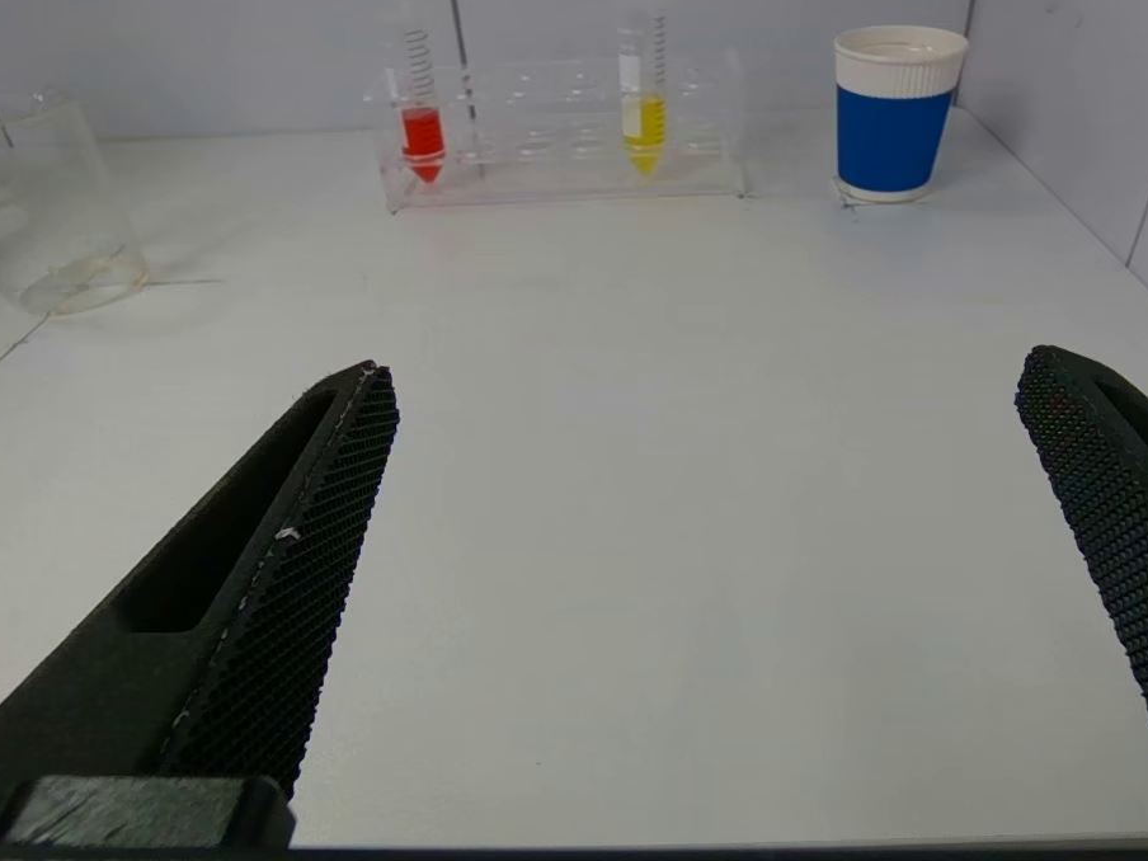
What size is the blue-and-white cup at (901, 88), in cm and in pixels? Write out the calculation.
Physical size ≈ 11.0 cm
Edge pixels: (901, 26), (901, 201)
Apparent size = 201 − 26 = 175 px
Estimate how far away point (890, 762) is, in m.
0.228
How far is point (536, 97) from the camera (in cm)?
68.0
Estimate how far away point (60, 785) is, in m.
0.061
